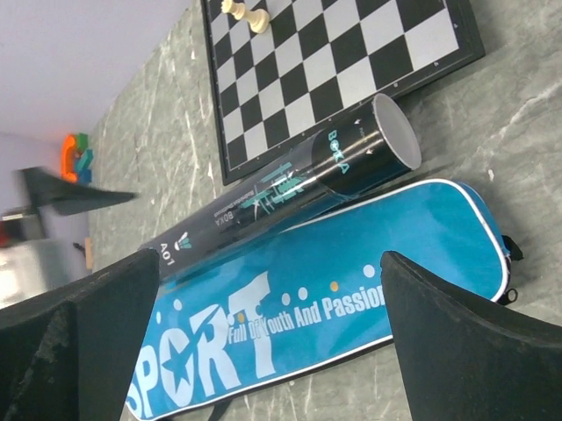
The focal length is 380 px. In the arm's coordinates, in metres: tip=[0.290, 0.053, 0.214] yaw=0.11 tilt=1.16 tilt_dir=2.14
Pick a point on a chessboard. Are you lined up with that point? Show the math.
Chessboard: pixel (342, 50)
Going straight down, the gripper lands at: (451, 250)
Offset right in the picture ≈ -0.096 m
Offset up in the picture ≈ 0.187 m
Picture right, in the arm's axes = (cos(yaw), sin(yaw)) = (cos(0.11), sin(0.11)) = (0.994, 0.110)
Picture up, in the arm's axes = (-sin(yaw), cos(yaw)) = (-0.110, 0.994)
Move = offset right × picture right + offset up × picture up = -0.096 × (0.994, 0.110) + 0.187 × (-0.110, 0.994) = (-0.116, 0.175) m
New position = tip + move = (0.290, 0.053) + (-0.116, 0.175) = (0.174, 0.228) m
Length of the move = √((-0.116)² + 0.175²) = 0.210 m
Lined up (within 0.02 m)? 0.210 ≥ 0.02, so no
